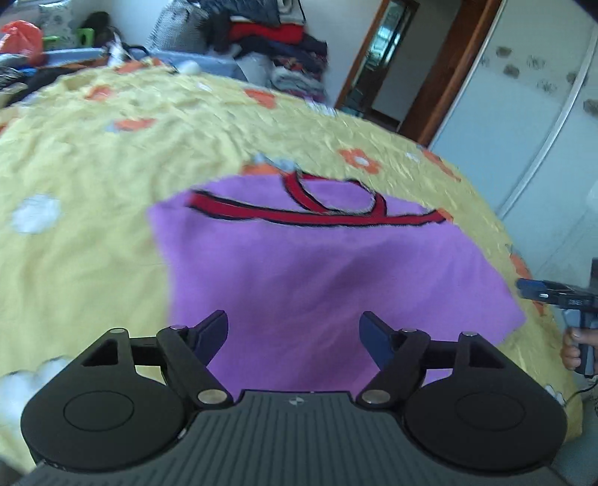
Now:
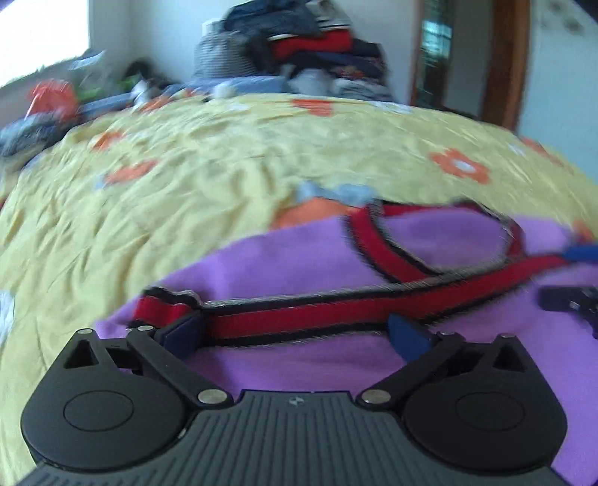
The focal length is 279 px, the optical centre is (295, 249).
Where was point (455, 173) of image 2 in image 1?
[353, 164]
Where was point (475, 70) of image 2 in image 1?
[411, 81]
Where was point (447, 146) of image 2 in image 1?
[354, 146]
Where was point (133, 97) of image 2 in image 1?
[107, 56]
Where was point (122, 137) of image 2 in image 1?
[114, 93]
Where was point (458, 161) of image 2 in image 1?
[358, 157]
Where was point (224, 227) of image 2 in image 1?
[213, 170]
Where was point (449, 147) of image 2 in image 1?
[355, 147]
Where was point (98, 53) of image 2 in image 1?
[63, 1]
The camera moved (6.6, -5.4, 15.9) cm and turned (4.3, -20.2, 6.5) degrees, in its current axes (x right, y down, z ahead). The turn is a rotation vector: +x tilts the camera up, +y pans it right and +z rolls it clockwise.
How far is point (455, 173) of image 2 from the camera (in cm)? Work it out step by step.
In image 1: (353, 164)
Lens distortion: too large to triangulate
Estimated depth ≈ 30.3 cm
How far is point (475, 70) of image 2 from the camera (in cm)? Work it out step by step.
In image 1: (411, 81)
Lens distortion: too large to triangulate
Estimated depth ≈ 251.3 cm
